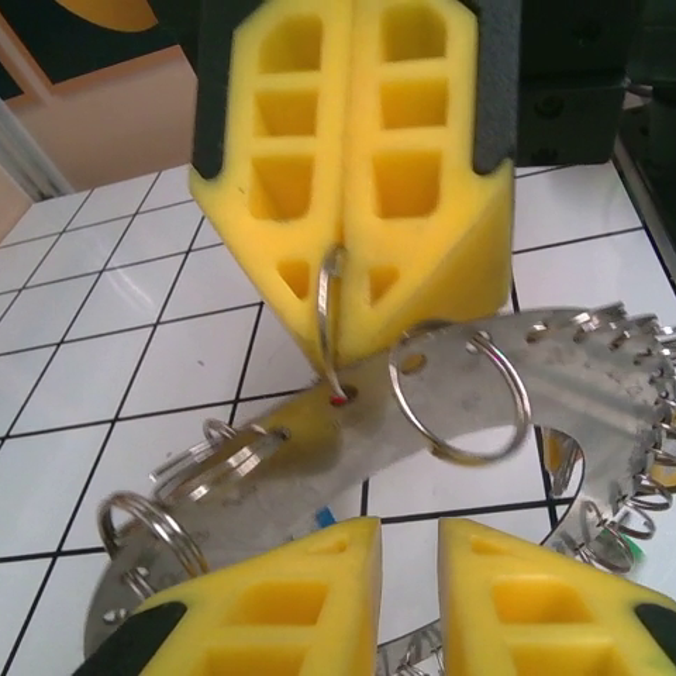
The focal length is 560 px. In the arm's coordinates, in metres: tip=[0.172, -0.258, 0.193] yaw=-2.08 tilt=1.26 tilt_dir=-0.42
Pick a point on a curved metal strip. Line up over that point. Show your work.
Curved metal strip: at (575, 369)
Spot straight below the gripper: below the picture
Gap right in the picture: about 0.033 m
Gap up in the picture: about 0.027 m
Picture right, in the arm's axes = (cos(yaw), sin(yaw)) = (cos(-2.08), sin(-2.08)) = (-0.487, -0.873)
Picture up, in the arm's axes = (-sin(yaw), cos(yaw)) = (0.873, -0.487)
Move = gap right * picture right + gap up * picture up = 0.033 * (-0.487, -0.873) + 0.027 * (0.873, -0.487) = (0.007, -0.042) m
New position = tip + move = (0.172, -0.258) + (0.007, -0.042) = (0.179, -0.300) m
Length of the move = sqrt(0.007^2 + (-0.042)^2) = 0.043 m
Lined up before moving (within 0.02 m)? 0.043 >= 0.02, so no
